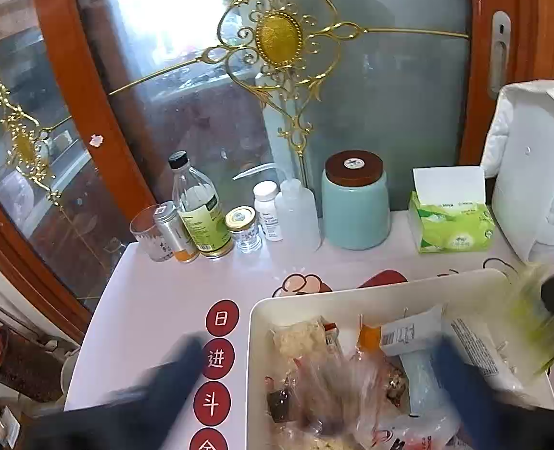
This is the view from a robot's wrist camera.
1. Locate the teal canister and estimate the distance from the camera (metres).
(x=355, y=205), 0.412 meters
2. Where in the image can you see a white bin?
(x=265, y=310)
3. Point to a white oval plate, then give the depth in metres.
This photo doesn't show any white oval plate.
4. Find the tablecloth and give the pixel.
(x=164, y=296)
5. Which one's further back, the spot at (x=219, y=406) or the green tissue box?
the green tissue box
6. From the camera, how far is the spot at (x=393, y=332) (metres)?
0.301 meters
